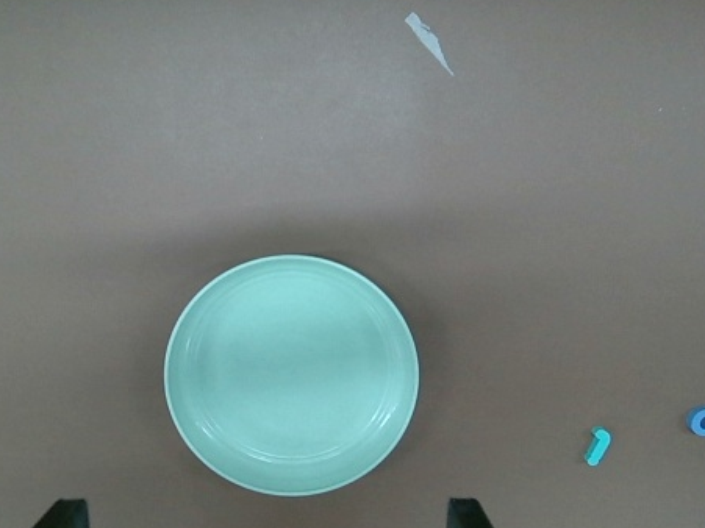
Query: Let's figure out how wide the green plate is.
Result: 19.8 cm
